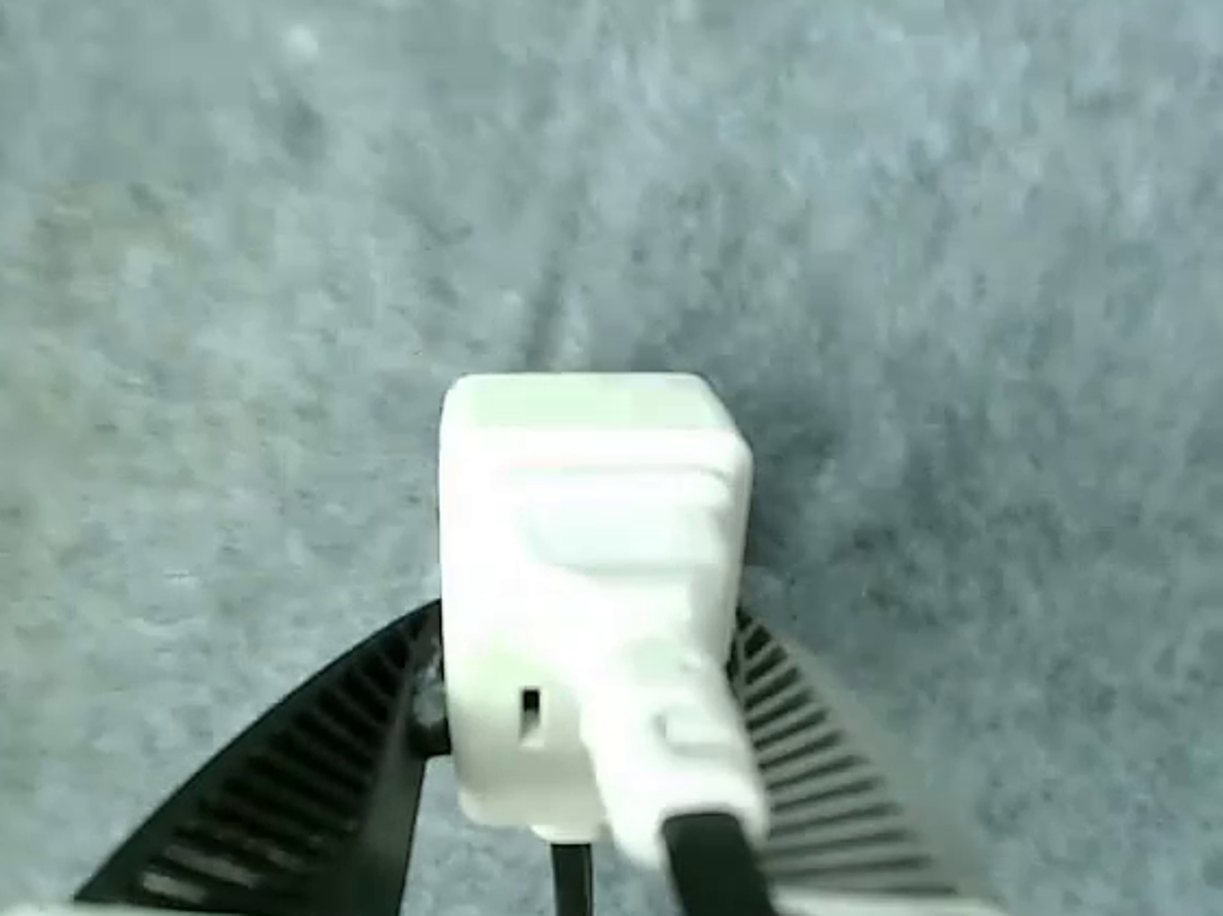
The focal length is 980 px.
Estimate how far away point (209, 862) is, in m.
0.09
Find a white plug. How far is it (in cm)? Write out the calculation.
Location: (593, 488)
Edge pixels: (445, 626), (735, 613)
Size in pixels = √((735 − 445)² + (626 − 613)²) = 290 px
Actual size ≈ 3.1 cm
Depth = focal length × actual size / size in pixels = 980 × 3.1 / 290 = 10.5 cm
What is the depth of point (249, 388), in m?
0.14
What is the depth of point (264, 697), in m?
0.16
